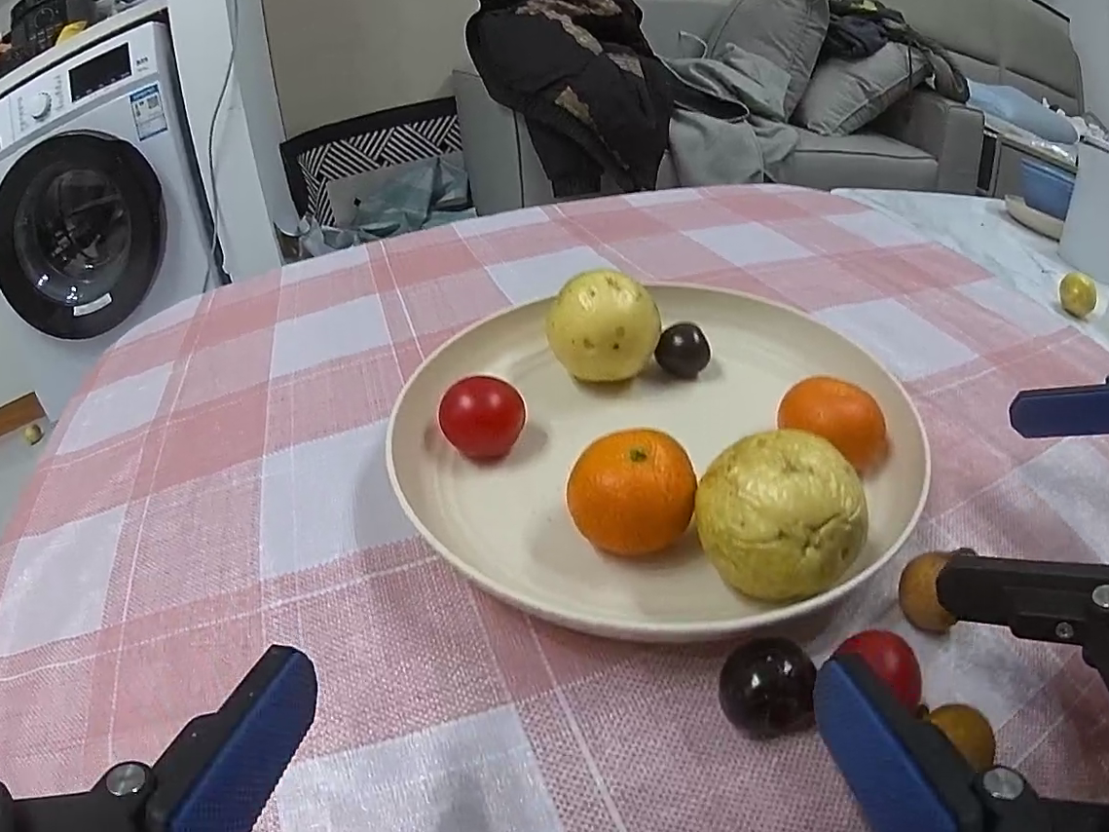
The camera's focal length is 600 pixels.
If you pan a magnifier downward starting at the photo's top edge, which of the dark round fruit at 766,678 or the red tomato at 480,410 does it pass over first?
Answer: The red tomato.
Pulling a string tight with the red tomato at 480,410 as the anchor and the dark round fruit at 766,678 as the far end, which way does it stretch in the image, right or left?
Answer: Right.
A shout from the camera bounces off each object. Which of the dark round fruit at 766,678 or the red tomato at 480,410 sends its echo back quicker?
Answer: The dark round fruit.
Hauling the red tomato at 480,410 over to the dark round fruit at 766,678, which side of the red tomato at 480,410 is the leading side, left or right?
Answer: Right.
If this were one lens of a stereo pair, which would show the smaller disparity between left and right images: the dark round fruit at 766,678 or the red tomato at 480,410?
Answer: The red tomato.
